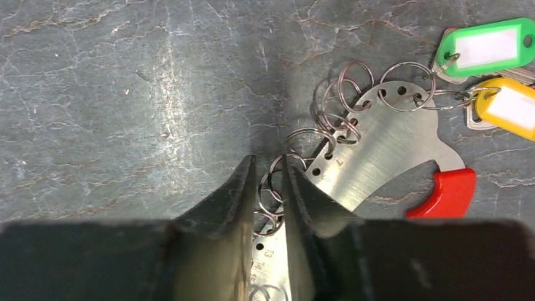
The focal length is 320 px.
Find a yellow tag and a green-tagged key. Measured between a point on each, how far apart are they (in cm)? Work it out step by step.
Yellow tag: pixel (520, 109), depth ≈ 14.8 cm
Green-tagged key: pixel (491, 47), depth ≈ 14.3 cm
Offset in the image plane ≈ 3.3 cm
Depth offset = 14.8 − 14.3 = 0.5 cm
Straight-line distance = √(offset in the image plane² + depth offset²) = √(3.3² + 0.5²) = 3.3 cm
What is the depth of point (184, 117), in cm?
14.9
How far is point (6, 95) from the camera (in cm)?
14.4
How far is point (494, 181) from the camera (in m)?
0.16
